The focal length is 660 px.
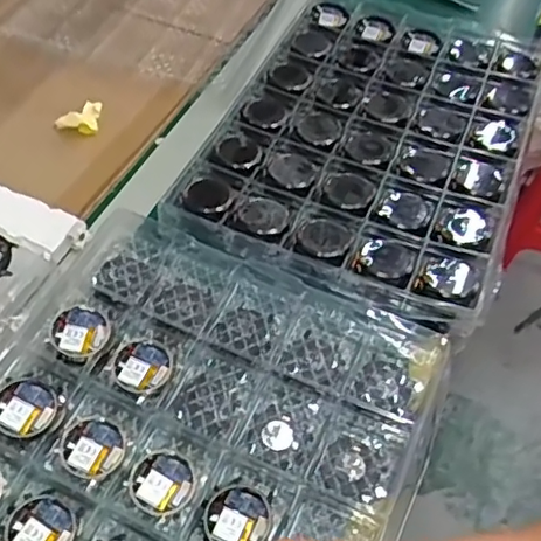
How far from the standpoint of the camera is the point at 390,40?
0.81 m

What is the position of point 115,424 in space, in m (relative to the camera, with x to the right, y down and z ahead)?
(-0.115, 0.114, 0.484)

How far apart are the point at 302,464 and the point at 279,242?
0.22m

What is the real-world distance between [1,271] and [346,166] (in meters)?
0.34

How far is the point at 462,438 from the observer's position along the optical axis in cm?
132.8

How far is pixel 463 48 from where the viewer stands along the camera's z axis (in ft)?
2.62

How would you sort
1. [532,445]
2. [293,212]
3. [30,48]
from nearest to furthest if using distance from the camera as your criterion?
[293,212]
[30,48]
[532,445]

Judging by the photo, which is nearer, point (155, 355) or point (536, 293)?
point (155, 355)

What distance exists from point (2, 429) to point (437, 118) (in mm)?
526

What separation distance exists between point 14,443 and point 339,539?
0.23m

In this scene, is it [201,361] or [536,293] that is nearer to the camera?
[201,361]

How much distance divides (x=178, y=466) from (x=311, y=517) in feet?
0.32

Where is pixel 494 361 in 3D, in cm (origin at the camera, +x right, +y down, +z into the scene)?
(47.8, 19.5, 141.9)

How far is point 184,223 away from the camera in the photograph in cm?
60.7

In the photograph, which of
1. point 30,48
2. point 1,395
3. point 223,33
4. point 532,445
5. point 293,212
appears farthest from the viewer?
point 532,445

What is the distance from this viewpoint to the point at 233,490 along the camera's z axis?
1.468 feet

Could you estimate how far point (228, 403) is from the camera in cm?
49.2

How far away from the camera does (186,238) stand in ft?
1.87

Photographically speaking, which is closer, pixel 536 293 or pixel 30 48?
pixel 30 48

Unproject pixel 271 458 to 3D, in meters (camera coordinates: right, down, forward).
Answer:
(0.001, 0.135, 0.470)

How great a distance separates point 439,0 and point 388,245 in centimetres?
44.4

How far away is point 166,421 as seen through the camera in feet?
1.59

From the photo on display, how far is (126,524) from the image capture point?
0.44m
